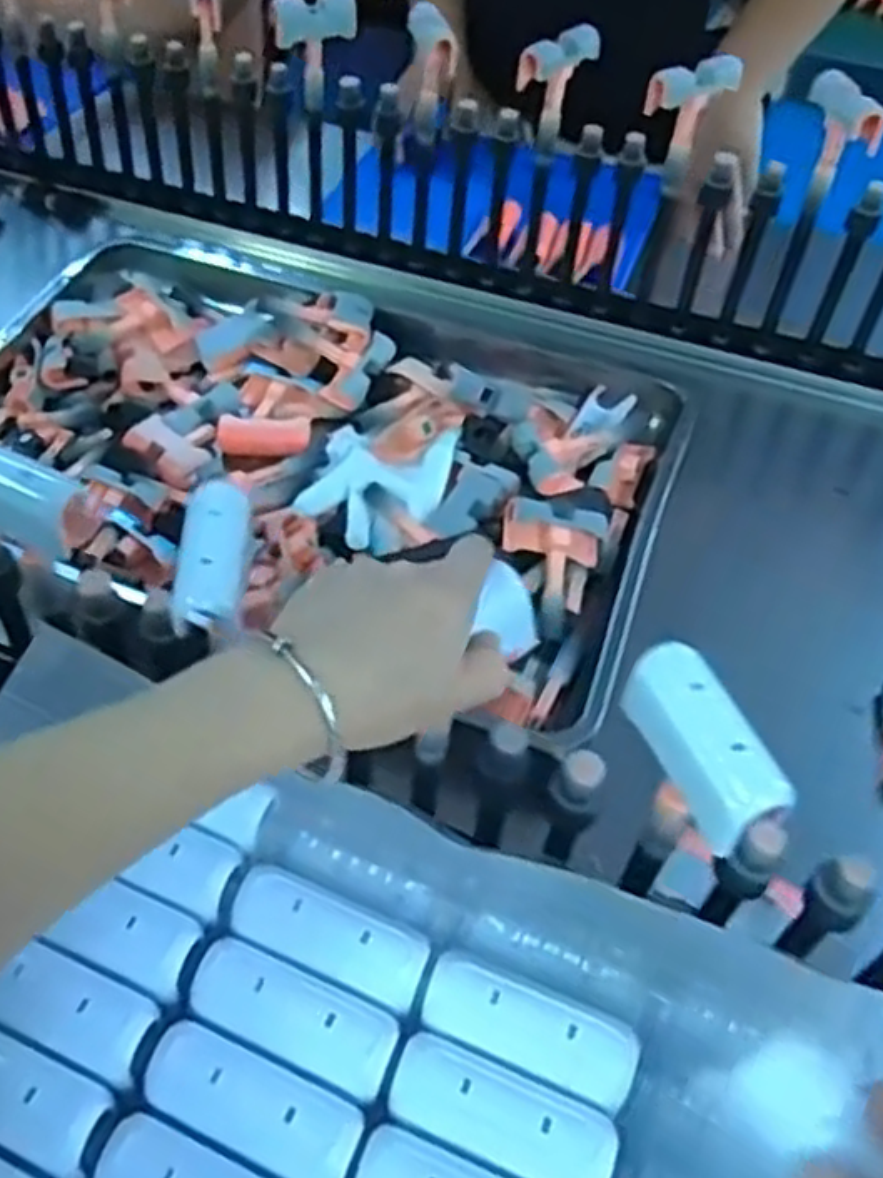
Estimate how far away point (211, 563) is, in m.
0.475
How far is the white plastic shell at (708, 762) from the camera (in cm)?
41.7
